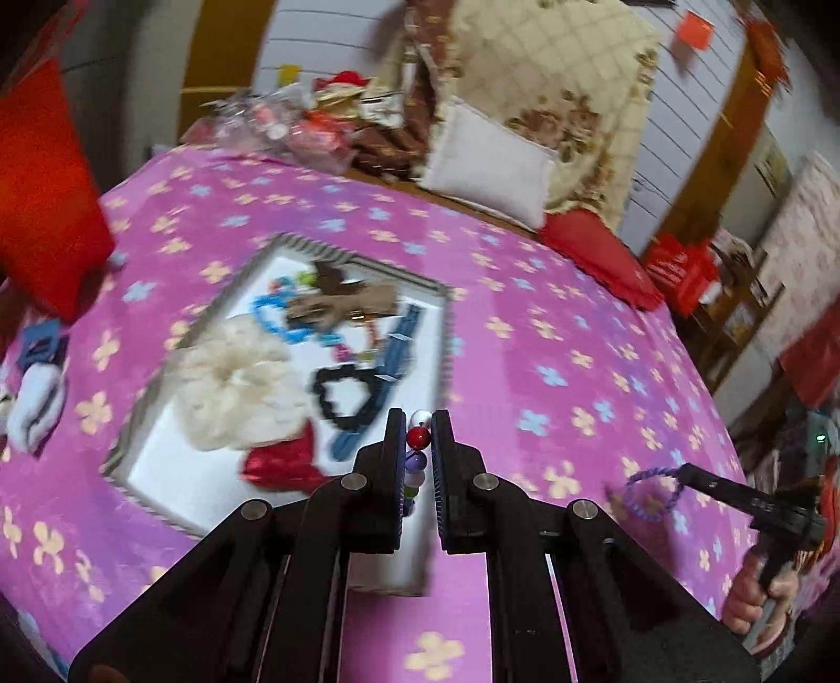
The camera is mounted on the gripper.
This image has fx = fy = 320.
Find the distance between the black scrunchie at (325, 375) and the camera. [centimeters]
27.6 cm
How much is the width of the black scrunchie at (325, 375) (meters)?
0.056 m
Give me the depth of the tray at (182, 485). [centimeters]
17.2 cm
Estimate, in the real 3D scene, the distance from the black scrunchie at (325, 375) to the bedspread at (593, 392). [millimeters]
356 mm
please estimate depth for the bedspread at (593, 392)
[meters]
0.404 m
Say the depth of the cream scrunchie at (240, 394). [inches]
8.2 in
